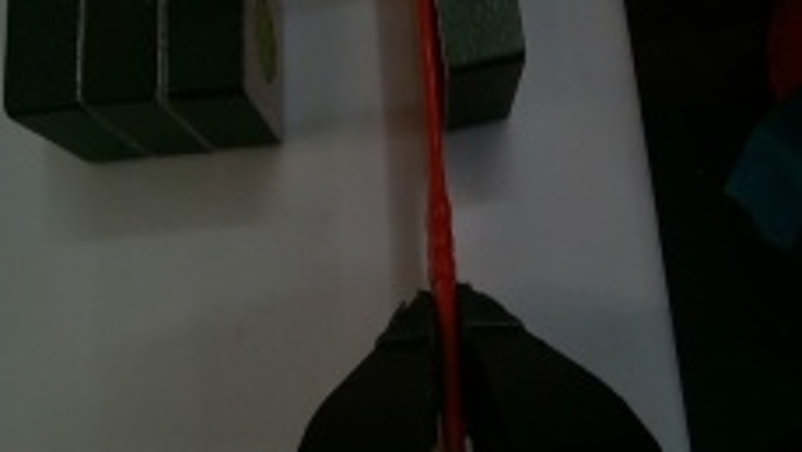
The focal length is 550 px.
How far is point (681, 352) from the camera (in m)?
0.170
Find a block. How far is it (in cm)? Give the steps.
Pixel: (478, 1)
Endpoints: (439, 13), (516, 6)
Span in pixels = √((516 - 439)² + (13 - 6)²) = 77 px
True span ≈ 2.0 cm
Distance from the camera = focal length × true span / span in pixels = 550 × 2.0 / 77 = 14.3 cm
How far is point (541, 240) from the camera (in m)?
0.178
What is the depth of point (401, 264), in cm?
17.7
